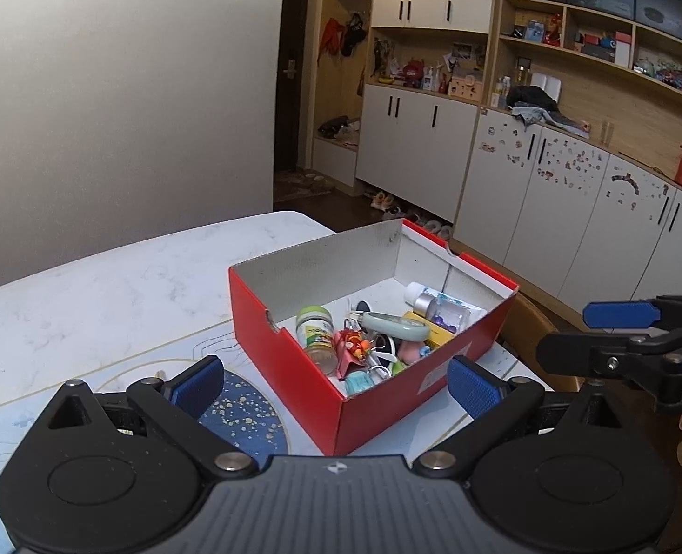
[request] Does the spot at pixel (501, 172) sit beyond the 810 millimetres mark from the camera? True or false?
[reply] True
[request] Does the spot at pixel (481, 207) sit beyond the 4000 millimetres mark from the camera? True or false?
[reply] False
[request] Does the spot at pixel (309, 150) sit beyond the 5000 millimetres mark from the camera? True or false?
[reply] False
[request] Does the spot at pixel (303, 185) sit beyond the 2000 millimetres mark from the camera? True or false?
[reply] True
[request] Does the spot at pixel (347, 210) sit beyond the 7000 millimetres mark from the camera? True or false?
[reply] False
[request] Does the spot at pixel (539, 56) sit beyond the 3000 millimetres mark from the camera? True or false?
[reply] False
